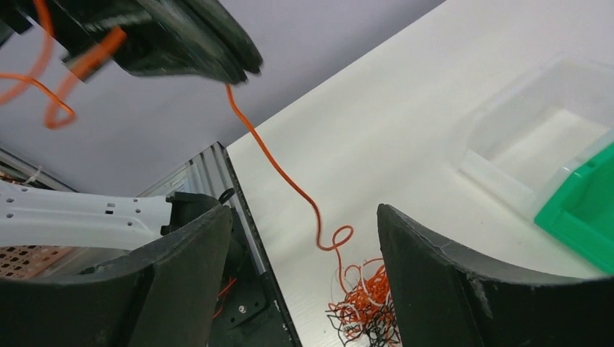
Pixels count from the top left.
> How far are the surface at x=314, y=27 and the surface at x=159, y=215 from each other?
48.6 cm
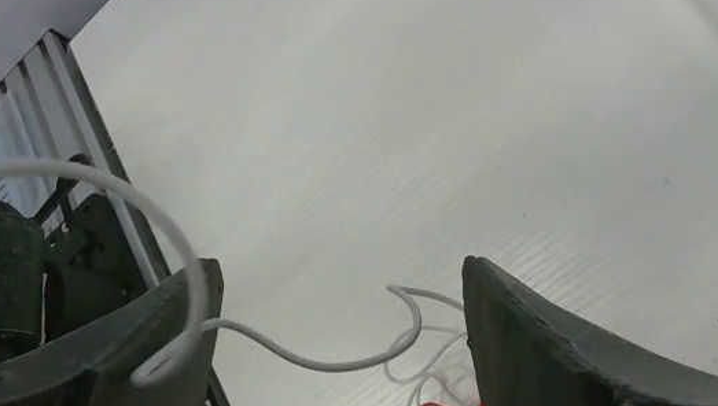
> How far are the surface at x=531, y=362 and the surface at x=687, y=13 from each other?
28.2 cm
